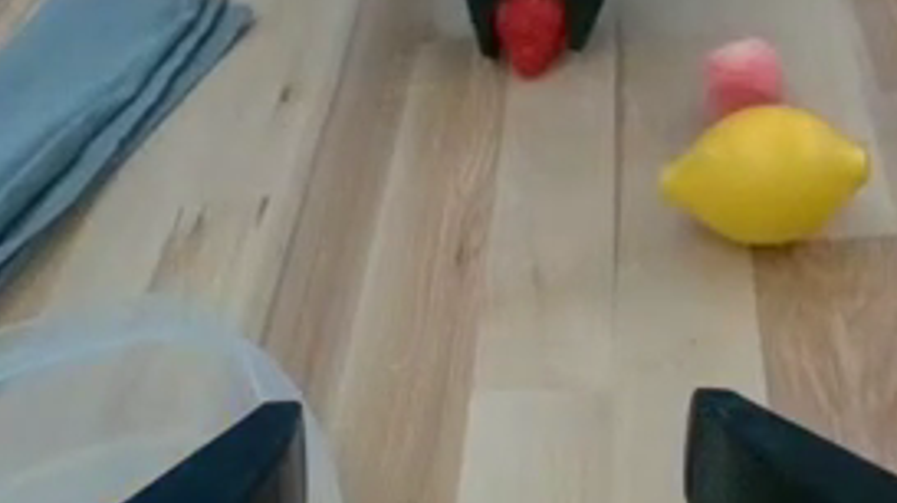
Operator: Which way, right or left in the image, would the yellow lemon at (770, 169) be shoved if the red strawberry at (530, 4) were pushed straight into it?
Robot: Right
Operator: If you swept your eyes up from the bottom edge of the picture, which of the red strawberry at (530, 4) or the yellow lemon at (770, 169) would you come to first?
Robot: The yellow lemon
Operator: Would pushing the yellow lemon at (770, 169) away from the red strawberry at (530, 4) send it rightward in this image?
Robot: Yes
